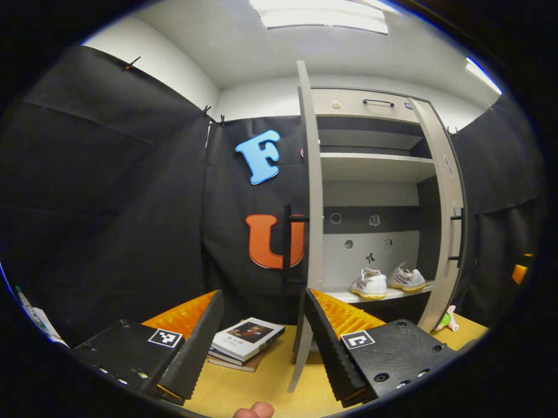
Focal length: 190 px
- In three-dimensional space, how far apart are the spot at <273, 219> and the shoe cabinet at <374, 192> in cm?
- 52.7cm.
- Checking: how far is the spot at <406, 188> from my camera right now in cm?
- 63.8cm.
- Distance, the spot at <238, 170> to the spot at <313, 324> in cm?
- 102.3cm.
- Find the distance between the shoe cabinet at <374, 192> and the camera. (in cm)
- 67.0cm.
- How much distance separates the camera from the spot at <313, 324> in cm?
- 10.7cm.
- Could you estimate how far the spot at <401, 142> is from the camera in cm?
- 58.8cm.
